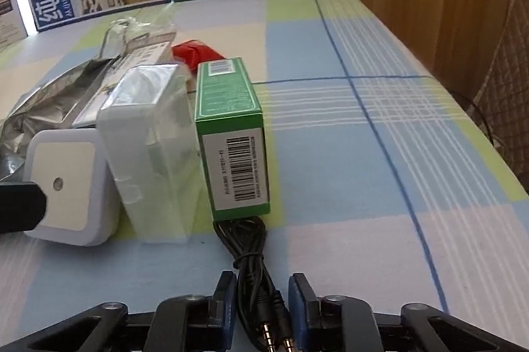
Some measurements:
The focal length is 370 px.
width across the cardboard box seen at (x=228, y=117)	29 millimeters.
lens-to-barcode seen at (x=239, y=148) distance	166 millimeters.
